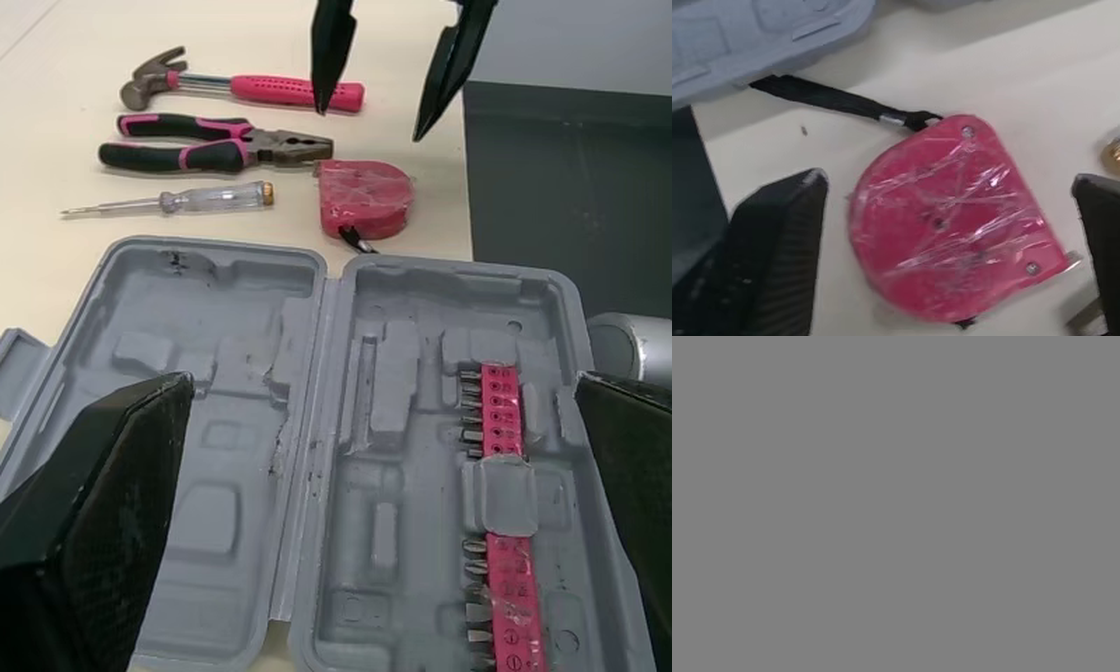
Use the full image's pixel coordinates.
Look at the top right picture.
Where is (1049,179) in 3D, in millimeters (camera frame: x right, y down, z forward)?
(52, 4, 165)

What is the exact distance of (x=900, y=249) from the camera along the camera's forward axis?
5.83 inches

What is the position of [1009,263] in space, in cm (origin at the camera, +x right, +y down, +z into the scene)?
(3.4, 2.8, 14.7)

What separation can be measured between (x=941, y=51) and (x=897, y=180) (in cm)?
4.9

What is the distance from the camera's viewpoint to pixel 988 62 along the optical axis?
16.5cm

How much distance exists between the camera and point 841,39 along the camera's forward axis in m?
0.15

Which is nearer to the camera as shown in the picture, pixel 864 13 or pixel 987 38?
pixel 864 13

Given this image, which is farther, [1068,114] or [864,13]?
[1068,114]

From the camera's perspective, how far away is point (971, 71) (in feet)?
0.54

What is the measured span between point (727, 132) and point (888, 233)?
64mm

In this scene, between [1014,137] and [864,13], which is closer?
[864,13]

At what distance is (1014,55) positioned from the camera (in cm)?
16.5

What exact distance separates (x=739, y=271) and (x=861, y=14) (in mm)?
99

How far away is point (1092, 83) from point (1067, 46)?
0.60 inches

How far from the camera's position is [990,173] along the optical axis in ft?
0.49

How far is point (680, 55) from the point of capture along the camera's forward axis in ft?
0.53

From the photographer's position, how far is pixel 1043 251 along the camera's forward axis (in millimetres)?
147
